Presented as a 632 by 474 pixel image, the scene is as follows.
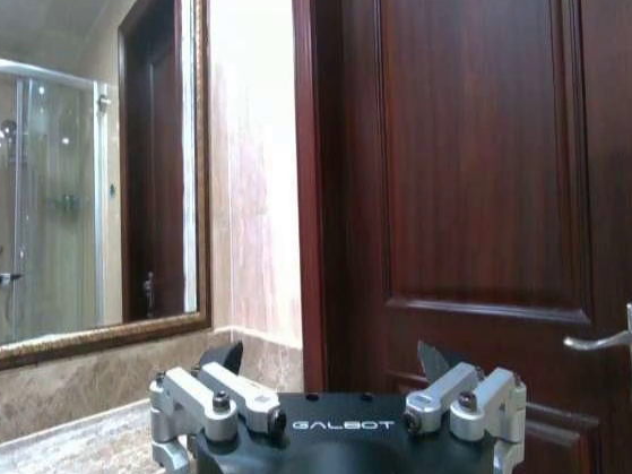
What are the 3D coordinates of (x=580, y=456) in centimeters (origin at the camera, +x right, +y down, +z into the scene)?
(45.4, 28.3, 63.6)

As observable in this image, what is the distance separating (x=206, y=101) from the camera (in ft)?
3.816

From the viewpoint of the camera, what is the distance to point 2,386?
0.781 m

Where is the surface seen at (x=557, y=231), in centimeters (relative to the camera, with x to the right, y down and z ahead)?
(43.6, -0.8, 66.5)

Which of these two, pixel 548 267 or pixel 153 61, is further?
pixel 153 61

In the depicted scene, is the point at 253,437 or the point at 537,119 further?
the point at 537,119

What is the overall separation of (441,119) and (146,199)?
50.80 inches

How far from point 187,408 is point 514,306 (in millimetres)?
723

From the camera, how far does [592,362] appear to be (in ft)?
2.054

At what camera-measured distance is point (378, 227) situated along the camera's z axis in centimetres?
92.4

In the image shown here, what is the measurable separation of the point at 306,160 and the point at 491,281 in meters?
0.477

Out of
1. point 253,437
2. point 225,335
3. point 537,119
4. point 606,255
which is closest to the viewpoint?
point 253,437

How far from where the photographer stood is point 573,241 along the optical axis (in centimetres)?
64.9

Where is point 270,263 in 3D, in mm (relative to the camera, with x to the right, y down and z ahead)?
(-135, 56, 1064)

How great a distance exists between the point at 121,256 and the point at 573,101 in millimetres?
1749

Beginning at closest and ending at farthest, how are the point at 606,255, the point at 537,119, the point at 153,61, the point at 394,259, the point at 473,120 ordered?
1. the point at 606,255
2. the point at 537,119
3. the point at 473,120
4. the point at 394,259
5. the point at 153,61

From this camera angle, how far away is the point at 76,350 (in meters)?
0.883

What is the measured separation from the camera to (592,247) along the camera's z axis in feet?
2.066

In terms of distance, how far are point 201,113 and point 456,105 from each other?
2.452 ft

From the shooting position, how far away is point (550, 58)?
0.675m

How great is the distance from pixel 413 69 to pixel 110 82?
5.181 ft

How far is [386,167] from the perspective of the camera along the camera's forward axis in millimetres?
911

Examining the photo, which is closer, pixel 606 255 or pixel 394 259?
pixel 606 255
